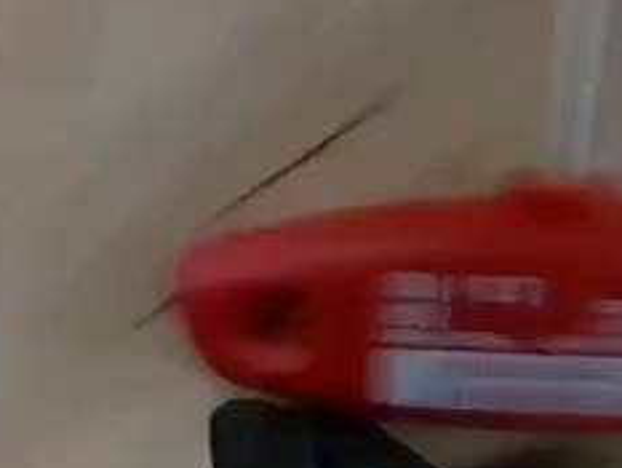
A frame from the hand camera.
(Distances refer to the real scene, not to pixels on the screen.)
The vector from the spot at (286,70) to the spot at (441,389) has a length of 36 millimeters.
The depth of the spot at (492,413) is 89 millimeters.
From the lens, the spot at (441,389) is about 88 millimeters away.
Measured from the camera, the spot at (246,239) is 88 millimeters away.
